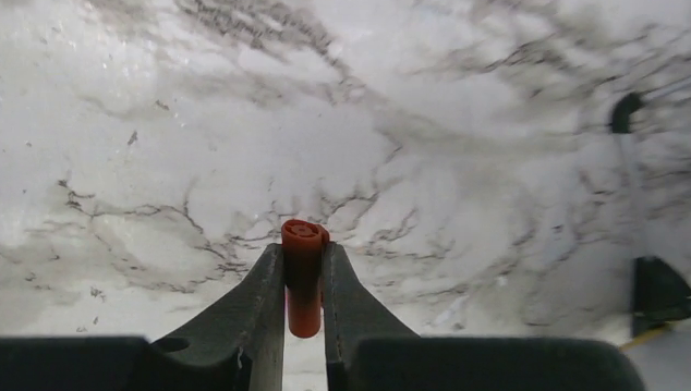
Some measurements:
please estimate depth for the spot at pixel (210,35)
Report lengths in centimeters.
20.4 centimeters
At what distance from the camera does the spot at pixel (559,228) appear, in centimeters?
28.5 centimeters
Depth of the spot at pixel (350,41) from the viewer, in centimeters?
22.2 centimeters
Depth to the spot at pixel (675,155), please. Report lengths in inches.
11.7 inches
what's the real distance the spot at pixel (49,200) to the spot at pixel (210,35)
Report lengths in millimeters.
101 millimeters
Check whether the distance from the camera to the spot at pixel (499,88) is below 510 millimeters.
yep
